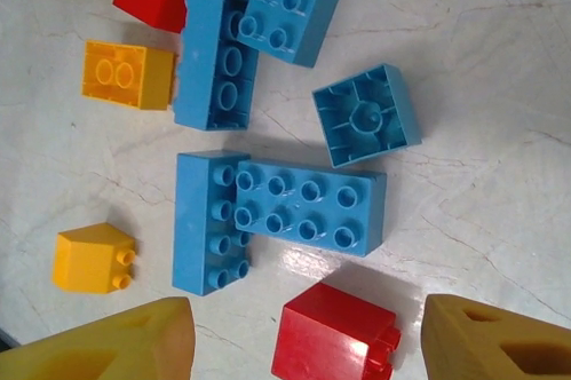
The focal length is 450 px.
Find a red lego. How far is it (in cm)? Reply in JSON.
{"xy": [333, 347], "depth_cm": 17.1}
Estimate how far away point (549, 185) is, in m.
0.160
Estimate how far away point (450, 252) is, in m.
0.178
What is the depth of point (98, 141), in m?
0.279
